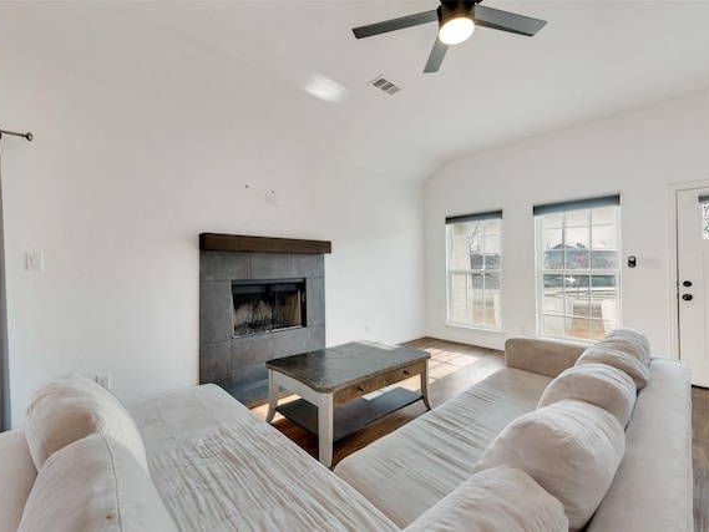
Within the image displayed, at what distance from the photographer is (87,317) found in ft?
7.34

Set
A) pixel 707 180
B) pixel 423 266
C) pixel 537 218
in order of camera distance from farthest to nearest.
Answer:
1. pixel 423 266
2. pixel 537 218
3. pixel 707 180

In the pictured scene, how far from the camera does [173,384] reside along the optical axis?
8.51ft

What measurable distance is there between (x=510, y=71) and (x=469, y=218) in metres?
2.17

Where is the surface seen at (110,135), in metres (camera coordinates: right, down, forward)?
(-1.86, -1.00, 2.34)

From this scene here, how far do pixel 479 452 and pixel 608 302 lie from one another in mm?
3298

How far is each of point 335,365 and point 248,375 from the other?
118 cm

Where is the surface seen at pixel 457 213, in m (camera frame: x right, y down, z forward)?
(1.53, -0.78, 4.75)

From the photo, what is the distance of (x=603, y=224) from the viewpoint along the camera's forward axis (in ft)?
12.2

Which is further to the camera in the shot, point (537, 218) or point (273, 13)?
point (537, 218)

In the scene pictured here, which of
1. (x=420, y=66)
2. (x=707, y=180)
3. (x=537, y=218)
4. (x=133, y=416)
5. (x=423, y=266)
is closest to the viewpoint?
(x=133, y=416)

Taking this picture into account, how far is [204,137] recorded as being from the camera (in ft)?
9.21

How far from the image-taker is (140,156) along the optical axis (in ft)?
8.11

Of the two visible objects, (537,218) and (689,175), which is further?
(537,218)

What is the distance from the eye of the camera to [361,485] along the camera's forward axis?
1163 mm

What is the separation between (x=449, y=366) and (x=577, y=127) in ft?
10.3

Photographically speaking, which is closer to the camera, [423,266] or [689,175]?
[689,175]

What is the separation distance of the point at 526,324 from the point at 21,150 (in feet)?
16.8

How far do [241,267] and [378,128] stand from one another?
2.19 meters

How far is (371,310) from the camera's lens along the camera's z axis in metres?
4.25

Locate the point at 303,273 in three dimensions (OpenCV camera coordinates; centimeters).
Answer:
(-57, 8, 346)

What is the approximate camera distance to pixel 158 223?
256cm

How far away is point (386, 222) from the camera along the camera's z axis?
14.9 ft
